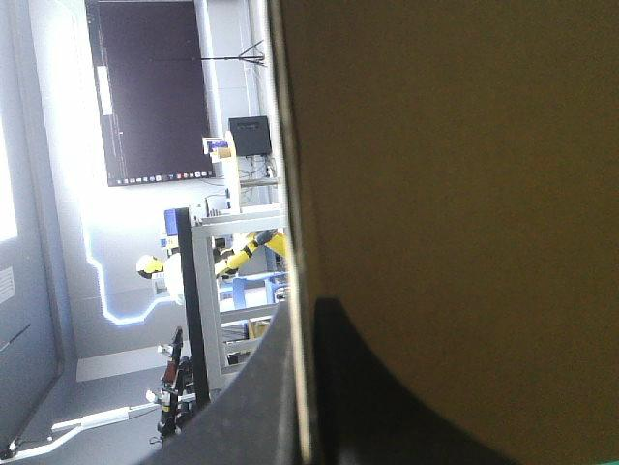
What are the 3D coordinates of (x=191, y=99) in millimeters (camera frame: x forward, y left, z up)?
(4819, 1138, 1099)

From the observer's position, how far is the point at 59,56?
4607 millimetres

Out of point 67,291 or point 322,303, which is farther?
point 67,291

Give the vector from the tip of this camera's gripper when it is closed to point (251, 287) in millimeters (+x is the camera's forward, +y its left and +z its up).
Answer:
(3849, 445, -622)

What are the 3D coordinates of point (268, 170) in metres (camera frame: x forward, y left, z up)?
(4.859, 0.376, 0.383)

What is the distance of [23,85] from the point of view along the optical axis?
14.709 feet

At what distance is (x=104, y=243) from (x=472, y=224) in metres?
5.128

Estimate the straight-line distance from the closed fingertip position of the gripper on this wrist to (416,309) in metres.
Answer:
0.031

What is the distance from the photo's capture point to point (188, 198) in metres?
4.926

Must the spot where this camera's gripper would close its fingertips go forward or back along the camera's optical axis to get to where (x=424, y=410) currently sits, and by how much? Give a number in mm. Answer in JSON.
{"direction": "back", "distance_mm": 49}

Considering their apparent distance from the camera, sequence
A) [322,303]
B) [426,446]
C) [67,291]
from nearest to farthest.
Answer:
[426,446] → [322,303] → [67,291]

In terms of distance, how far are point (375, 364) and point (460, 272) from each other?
0.057 m

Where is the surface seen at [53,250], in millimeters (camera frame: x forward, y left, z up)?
(4656, 2426, -403)

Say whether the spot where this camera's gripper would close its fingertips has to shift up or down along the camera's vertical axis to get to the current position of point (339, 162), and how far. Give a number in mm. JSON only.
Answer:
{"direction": "up", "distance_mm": 44}

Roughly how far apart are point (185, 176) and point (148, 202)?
45.7cm

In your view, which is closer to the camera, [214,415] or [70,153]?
[214,415]

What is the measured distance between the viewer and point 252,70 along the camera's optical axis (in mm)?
4967

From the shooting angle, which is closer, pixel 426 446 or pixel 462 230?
pixel 426 446

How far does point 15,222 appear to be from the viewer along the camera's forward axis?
4.175m

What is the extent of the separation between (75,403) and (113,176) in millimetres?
2158

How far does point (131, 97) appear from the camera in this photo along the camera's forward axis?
15.374 ft

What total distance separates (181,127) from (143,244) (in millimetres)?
1251

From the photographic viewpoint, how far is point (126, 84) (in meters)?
4.673

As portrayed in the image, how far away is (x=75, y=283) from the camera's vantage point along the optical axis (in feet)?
15.782

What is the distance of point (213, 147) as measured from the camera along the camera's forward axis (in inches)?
118.21

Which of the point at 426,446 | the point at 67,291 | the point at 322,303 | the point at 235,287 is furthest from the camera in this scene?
the point at 67,291

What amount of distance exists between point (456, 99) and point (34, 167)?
16.815 feet
